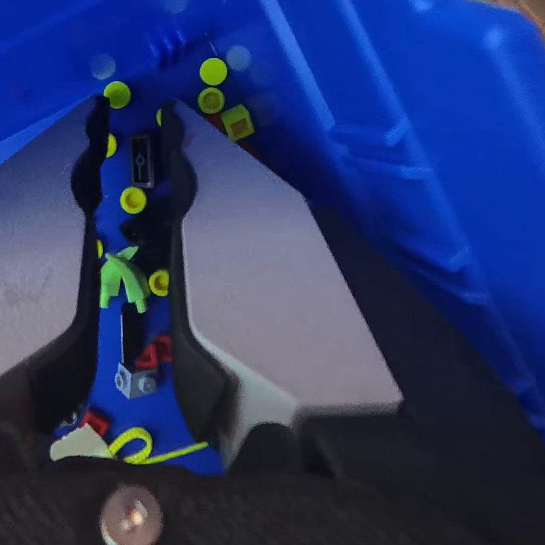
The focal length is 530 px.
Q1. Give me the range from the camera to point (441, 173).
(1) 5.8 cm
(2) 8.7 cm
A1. (2) 8.7 cm

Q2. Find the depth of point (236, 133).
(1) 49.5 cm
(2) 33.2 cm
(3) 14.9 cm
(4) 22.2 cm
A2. (3) 14.9 cm

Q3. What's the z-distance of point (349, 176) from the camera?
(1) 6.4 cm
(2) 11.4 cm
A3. (2) 11.4 cm

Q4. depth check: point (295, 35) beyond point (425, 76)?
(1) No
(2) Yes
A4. (2) Yes

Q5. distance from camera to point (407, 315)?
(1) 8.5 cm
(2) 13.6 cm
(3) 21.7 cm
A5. (1) 8.5 cm

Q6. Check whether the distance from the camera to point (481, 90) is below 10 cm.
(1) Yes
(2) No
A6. (1) Yes

